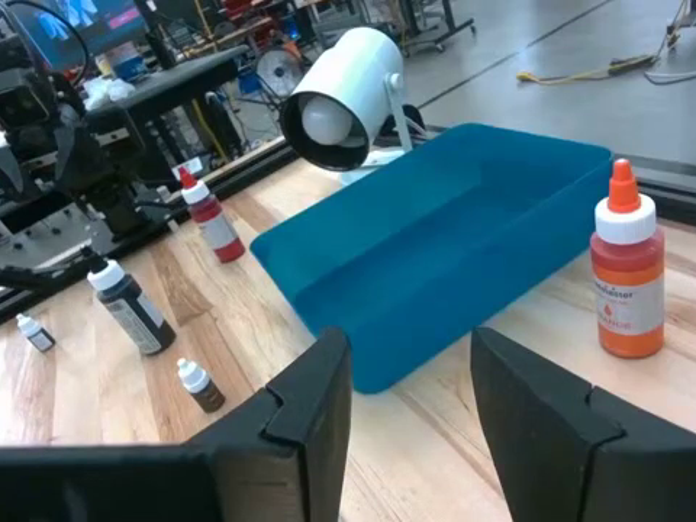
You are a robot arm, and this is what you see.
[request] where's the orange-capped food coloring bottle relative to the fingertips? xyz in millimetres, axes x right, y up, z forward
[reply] [120, 29, 122]
